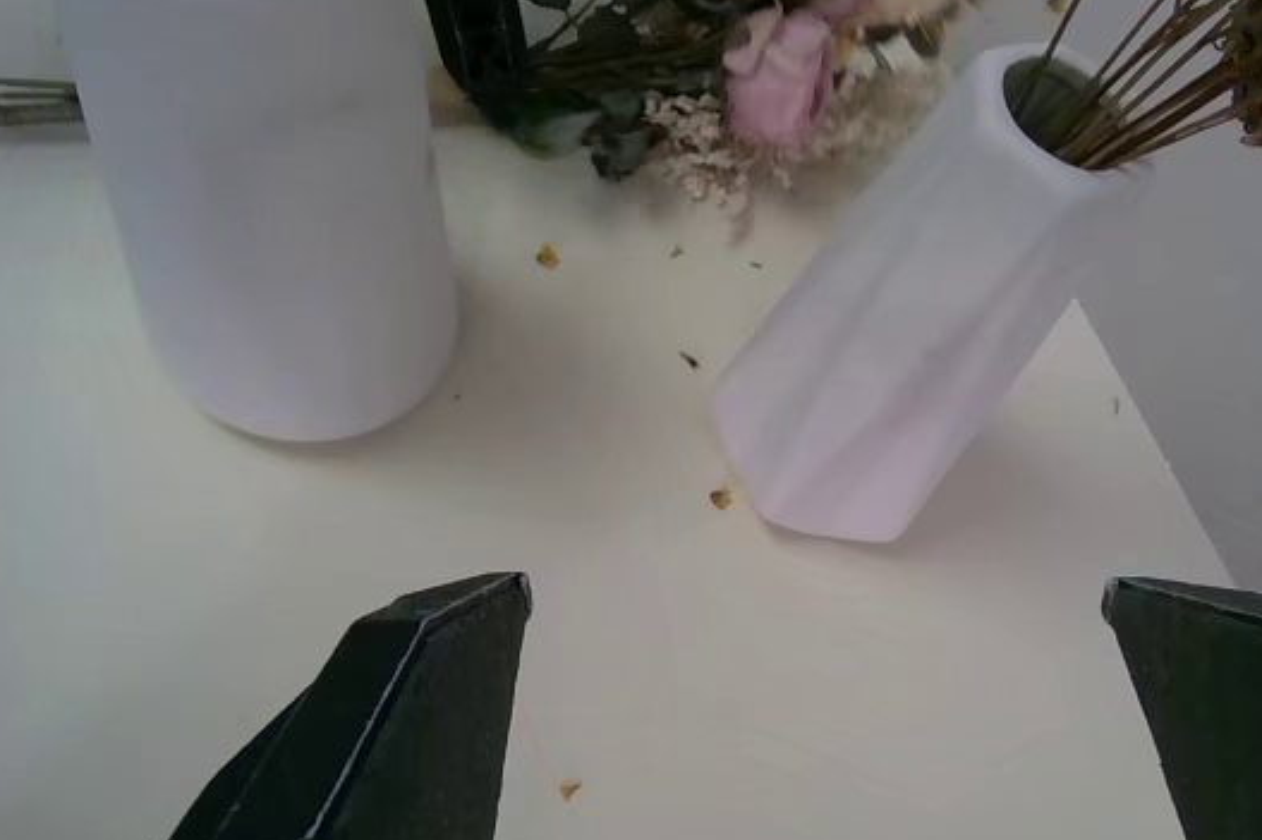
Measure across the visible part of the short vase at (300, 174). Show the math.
Physical size ≈ 6.8 cm
Edge pixels: (109, 197), (435, 159)
Apparent size = √((435 − 109)² + (197 − 159)²) = 328 px
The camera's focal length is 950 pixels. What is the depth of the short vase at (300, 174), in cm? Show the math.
Depth = focal length × physical size / apparent size = 950 × 6.8 / 328 = 19.7 cm
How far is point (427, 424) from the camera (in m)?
0.281
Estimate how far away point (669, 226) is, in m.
0.343
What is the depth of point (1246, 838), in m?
0.078
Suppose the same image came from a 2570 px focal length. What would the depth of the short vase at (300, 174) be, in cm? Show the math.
Depth = focal length × physical size / apparent size = 2570 × 6.8 / 328 = 53.3 cm
